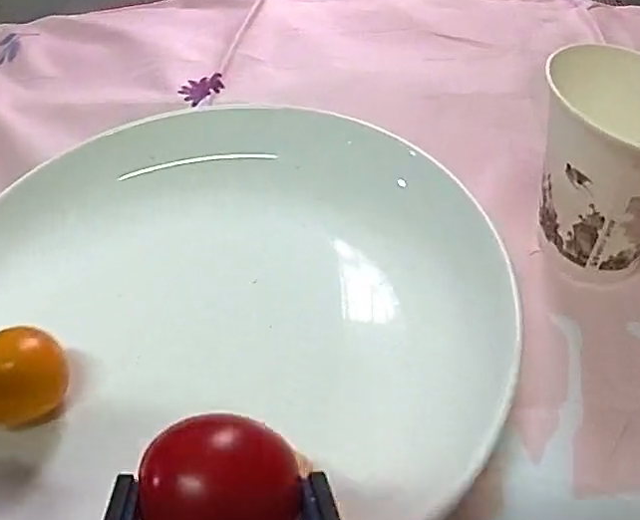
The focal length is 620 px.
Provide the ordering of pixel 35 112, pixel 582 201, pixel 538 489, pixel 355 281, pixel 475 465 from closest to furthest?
pixel 475 465, pixel 538 489, pixel 582 201, pixel 355 281, pixel 35 112

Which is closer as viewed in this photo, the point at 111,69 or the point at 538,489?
the point at 538,489

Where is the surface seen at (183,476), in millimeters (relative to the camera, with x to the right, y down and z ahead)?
(-23, 37, 97)

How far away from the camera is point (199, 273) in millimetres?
272

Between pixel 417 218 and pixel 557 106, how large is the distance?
83 millimetres

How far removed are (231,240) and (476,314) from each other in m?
0.119

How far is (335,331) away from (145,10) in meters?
0.369

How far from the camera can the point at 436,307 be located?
0.241 meters

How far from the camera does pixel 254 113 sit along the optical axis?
1.018 ft

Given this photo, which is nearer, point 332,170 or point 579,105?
point 579,105

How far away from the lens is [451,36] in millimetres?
391

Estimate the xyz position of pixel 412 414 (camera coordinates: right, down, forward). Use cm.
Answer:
(3.4, 5.5, 21.3)

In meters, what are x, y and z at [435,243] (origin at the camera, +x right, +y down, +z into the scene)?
(0.049, -0.008, 0.257)

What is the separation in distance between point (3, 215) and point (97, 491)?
6.15 inches

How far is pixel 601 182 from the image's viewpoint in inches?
8.29

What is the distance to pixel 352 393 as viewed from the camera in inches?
8.81

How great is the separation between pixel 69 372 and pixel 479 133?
239mm

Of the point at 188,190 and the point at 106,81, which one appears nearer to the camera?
the point at 188,190

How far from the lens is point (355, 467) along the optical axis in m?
0.203

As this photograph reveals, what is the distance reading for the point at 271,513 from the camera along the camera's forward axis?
9.9cm

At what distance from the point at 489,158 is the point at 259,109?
121mm

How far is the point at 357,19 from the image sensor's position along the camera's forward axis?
419 mm

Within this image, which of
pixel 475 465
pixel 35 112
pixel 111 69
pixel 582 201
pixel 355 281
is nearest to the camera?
pixel 475 465
